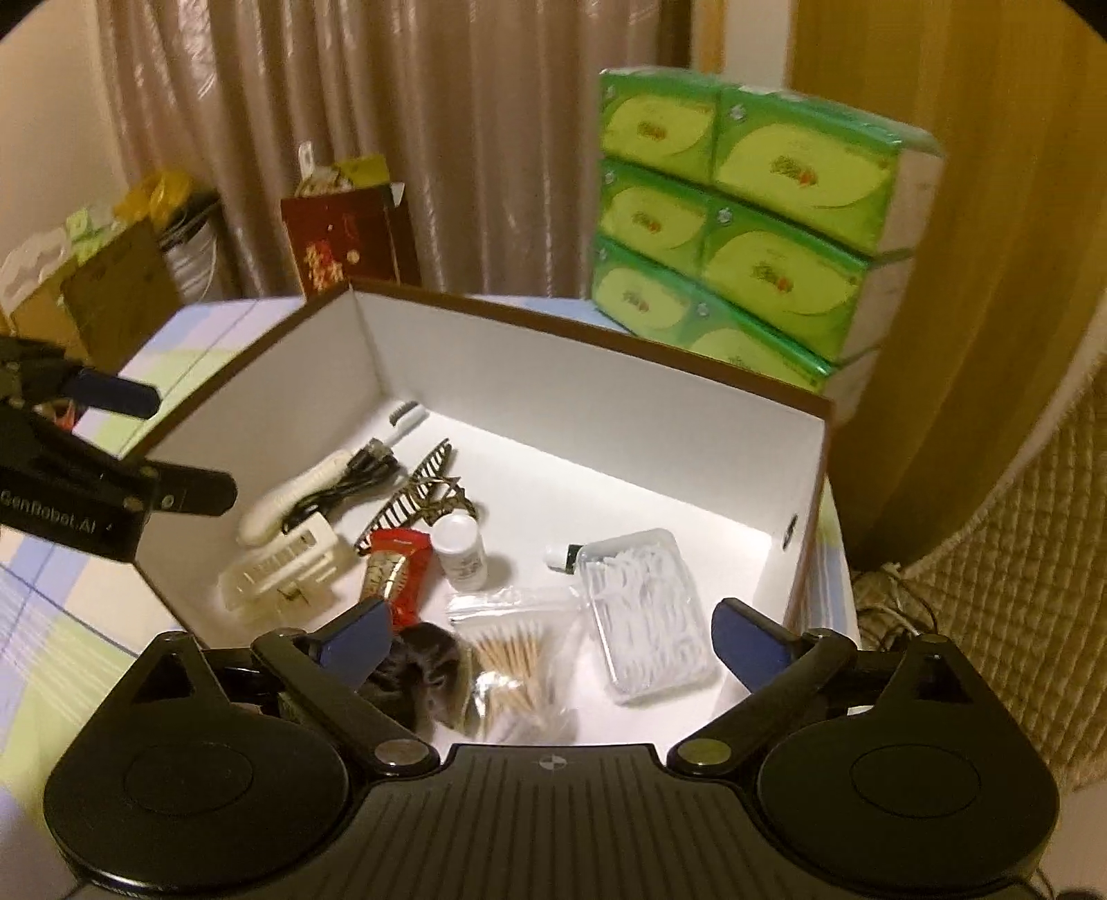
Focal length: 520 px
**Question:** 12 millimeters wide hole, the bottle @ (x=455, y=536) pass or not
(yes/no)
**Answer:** no

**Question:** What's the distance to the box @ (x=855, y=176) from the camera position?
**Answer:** The box @ (x=855, y=176) appears at a camera distance of 22 centimeters.

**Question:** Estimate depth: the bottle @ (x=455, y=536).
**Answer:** In camera coordinates, the bottle @ (x=455, y=536) has a depth of 27 centimeters.

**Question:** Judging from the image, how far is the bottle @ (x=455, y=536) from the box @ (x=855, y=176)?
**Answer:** The direct distance between the bottle @ (x=455, y=536) and the box @ (x=855, y=176) works out to 31 centimeters.

